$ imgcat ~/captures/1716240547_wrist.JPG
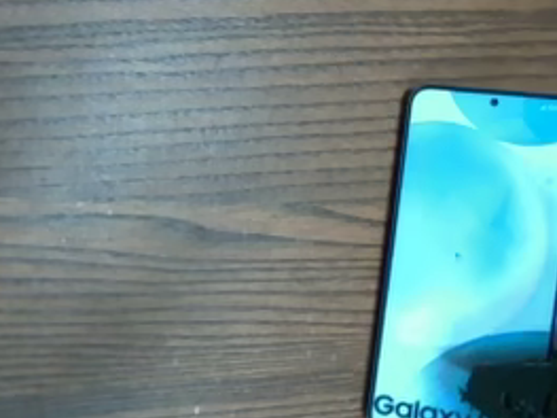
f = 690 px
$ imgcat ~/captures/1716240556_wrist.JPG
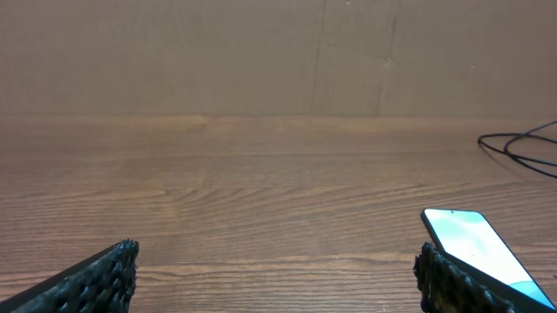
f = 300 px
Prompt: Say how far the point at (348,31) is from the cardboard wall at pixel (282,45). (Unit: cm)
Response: 13.0

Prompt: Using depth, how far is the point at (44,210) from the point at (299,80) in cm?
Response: 45.3

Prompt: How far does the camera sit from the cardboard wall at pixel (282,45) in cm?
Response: 55.3

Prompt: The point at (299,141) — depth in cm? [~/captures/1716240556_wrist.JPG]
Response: 52.4

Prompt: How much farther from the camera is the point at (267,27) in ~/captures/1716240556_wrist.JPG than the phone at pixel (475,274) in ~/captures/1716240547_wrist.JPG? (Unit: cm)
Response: 22.7

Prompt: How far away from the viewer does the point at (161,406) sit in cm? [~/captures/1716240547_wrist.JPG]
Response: 27.6

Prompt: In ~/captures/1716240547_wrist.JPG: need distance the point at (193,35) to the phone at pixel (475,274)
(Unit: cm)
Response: 16.0

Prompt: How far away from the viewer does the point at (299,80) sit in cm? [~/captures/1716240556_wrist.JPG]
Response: 58.9

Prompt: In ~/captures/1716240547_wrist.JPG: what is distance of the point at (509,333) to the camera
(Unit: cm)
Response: 30.5

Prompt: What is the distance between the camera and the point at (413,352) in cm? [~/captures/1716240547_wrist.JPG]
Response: 30.5

